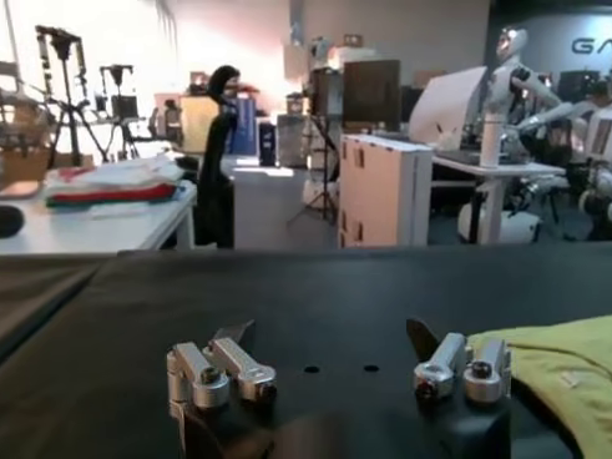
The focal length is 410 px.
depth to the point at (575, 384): 0.332 metres
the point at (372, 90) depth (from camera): 2.224 metres
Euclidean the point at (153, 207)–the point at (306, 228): 2.569 metres
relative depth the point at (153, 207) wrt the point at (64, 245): 0.243 metres
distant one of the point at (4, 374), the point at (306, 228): The point at (306, 228)
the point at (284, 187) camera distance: 4.971 metres
